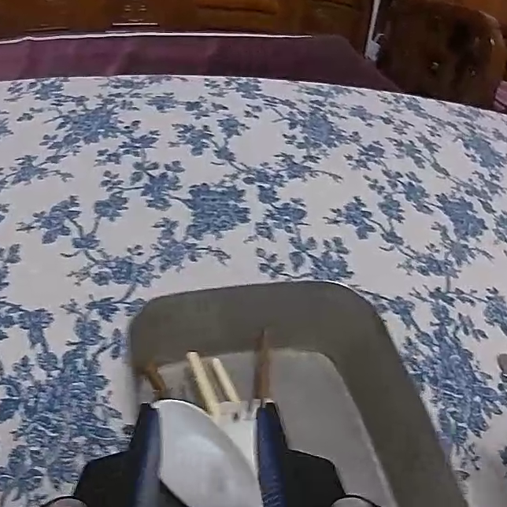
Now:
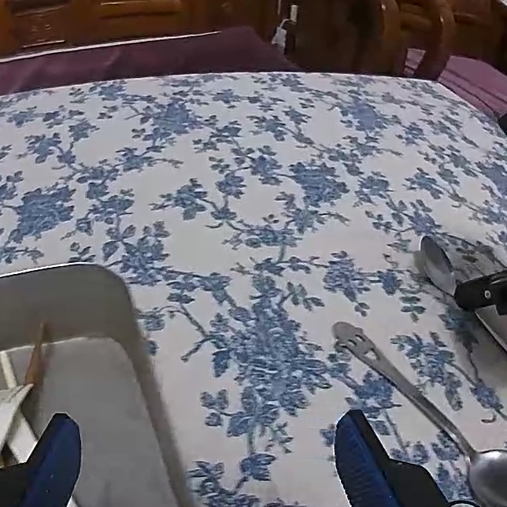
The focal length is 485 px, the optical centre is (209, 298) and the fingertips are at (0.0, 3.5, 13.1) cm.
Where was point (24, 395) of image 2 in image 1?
[256, 410]
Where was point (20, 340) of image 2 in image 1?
[230, 347]
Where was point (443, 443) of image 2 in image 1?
out of view
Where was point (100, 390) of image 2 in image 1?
[319, 405]
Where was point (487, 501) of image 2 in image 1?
out of view
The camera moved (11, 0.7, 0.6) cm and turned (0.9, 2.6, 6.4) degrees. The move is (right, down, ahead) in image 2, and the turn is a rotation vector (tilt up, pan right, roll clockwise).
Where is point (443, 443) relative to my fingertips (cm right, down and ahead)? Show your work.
Same point in image 1: out of view, so can't triangulate
Depth ≈ 23.2 cm
Right of the camera ≈ 12.7 cm
Down from the camera ≈ 7.9 cm
Offset = (right, down, depth) - fingertips = (12.7, 7.9, 23.2) - (0.0, 3.5, 13.1) = (12.7, 4.4, 10.1) cm
If I closed now, would that point be between the fingertips? no
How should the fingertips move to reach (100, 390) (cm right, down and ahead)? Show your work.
Same point in image 1: (319, 405)
Lens distortion: small
Corrected for the turn = (319, 405) rotated by (-0.9, -2.6, -6.4) degrees = (308, 400)
Parallax in x = 308 - 100 = 208 px
Pixels from centre = 308 - 209 = 99 px
Depth = (focal length × move right - pixels from centre × move ahead) / parallax = (485 × 11 - 99 × 0.6) / 208 = (5335 - 59.4) / 208 = 5275.6 / 208 = 25.4 cm
Right of the camera ≈ -5.9 cm
Down from the camera ≈ 5.0 cm
Offset = (right, down, depth) - fingertips = (-5.9, 5.0, 25.4) - (0.0, 3.5, 13.1) = (-5.9, 1.5, 12.3) cm
If I closed now, would that point be between the fingertips? no
